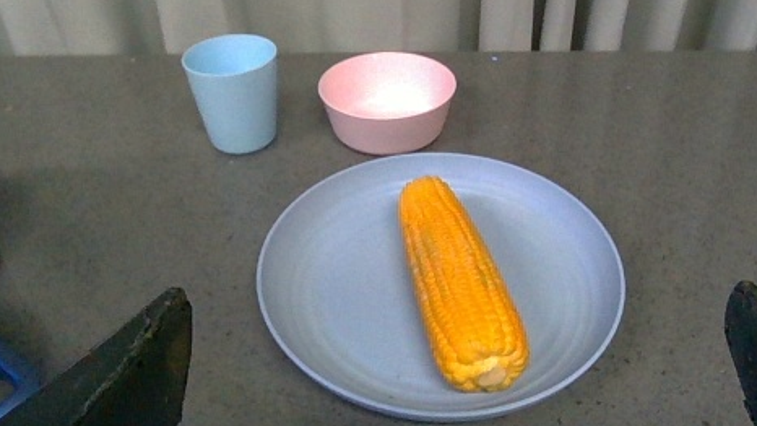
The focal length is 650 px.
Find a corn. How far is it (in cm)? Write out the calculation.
Pixel: (458, 278)
Edges: (417, 296), (499, 272)
Span in pixels = sqrt((499 - 417)^2 + (296 - 272)^2) = 85 px
Real span: about 4.8 cm
Depth = focal length * real span / span in pixels = 650 * 4.8 / 85 = 36.7 cm
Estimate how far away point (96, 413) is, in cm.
7.3
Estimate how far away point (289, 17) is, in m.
0.714
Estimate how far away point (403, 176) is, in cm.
47.9
